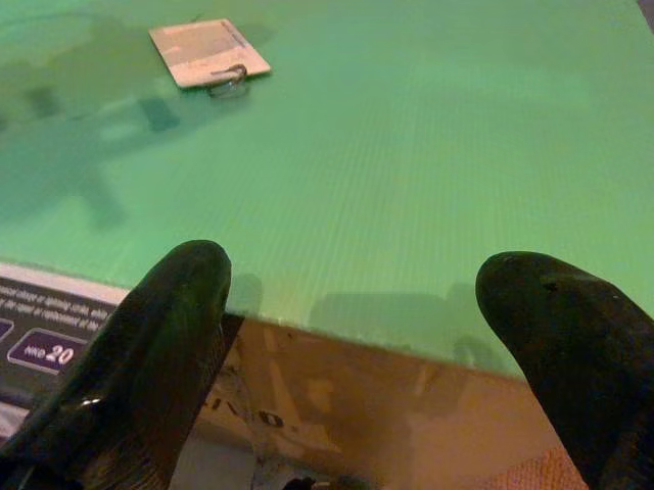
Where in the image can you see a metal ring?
(232,82)

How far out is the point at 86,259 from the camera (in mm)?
166

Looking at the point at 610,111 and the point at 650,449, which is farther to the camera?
the point at 610,111

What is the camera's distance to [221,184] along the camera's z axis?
0.19 metres

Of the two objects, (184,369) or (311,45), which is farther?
(311,45)

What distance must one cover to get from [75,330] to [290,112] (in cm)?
15.1

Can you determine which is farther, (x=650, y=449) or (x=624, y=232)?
(x=624, y=232)

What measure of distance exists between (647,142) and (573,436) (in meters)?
0.21

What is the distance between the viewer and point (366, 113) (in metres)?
0.23

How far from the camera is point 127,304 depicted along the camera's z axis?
2.75 inches

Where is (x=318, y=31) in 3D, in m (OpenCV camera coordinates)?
(-0.005, -0.150, 0.293)

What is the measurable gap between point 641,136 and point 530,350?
0.667ft

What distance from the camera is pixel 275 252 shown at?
0.17 meters

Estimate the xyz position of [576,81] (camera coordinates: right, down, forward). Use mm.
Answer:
(156, -99, 254)

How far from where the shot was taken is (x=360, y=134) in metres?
0.22

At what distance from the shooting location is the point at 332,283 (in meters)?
0.16

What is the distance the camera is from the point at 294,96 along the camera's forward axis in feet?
0.79

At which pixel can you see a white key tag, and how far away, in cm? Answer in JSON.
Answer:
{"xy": [204, 49], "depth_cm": 26.2}

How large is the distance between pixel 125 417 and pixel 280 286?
10.0 cm
